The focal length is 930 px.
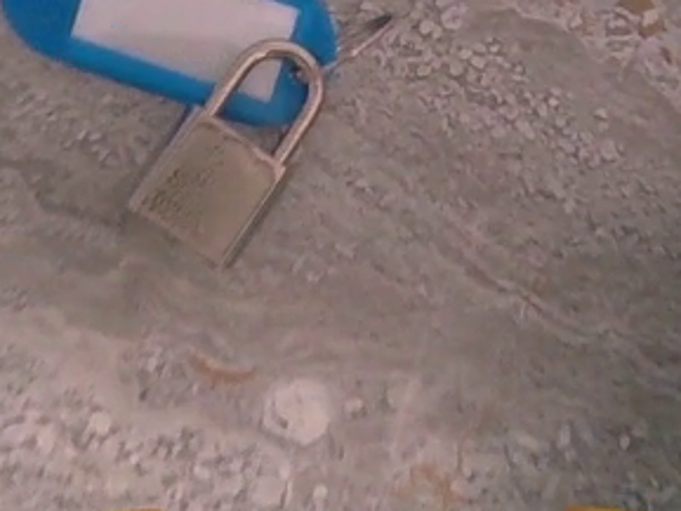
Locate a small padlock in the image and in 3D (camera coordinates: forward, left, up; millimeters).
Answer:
(213,175), at (132, 18, 11)

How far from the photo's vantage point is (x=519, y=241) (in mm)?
149

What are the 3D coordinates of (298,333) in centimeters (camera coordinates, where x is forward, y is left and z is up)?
(14.2, 0.6, -1.2)

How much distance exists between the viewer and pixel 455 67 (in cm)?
14.4

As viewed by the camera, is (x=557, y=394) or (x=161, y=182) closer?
(x=161, y=182)

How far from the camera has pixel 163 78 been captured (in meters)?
0.132

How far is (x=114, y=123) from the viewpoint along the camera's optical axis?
0.133m

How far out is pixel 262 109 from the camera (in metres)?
0.136

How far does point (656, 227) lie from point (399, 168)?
4.6 cm

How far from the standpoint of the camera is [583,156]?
150 millimetres

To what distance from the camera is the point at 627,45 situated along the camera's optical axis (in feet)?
0.492

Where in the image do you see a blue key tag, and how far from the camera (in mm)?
(161, 17), 131 mm

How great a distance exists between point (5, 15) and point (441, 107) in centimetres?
6.5

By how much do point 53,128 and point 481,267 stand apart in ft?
0.225

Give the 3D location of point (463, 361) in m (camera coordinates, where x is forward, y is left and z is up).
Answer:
(0.148, -0.020, -0.017)

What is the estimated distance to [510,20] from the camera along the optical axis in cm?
14.5

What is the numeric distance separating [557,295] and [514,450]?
0.026 m
